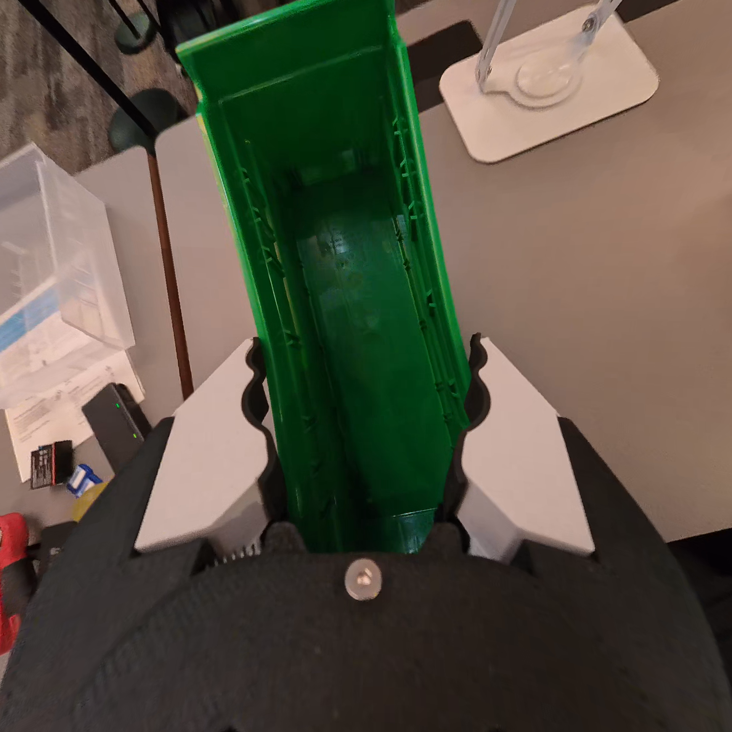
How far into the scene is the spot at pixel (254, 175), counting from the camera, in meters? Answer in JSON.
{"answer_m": 0.179}
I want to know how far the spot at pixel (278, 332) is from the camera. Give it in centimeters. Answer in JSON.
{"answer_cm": 15.1}
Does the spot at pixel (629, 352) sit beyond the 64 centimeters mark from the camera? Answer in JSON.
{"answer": false}
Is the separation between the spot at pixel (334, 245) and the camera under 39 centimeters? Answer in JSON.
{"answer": true}
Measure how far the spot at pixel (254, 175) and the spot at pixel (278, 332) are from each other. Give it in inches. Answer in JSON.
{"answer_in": 4.0}
